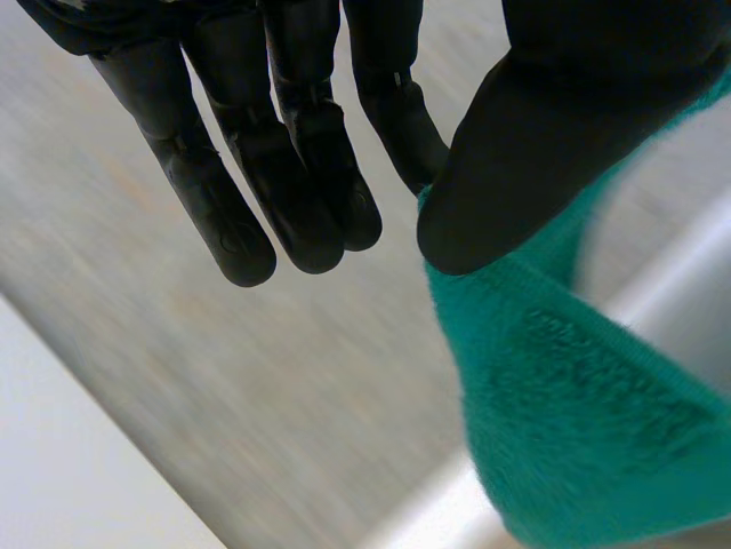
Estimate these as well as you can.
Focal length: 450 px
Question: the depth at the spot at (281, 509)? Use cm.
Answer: 60.6 cm or so.

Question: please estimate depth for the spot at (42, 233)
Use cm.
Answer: It's 61.8 cm away.

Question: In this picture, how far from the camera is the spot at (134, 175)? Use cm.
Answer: 62.5 cm, roughly.

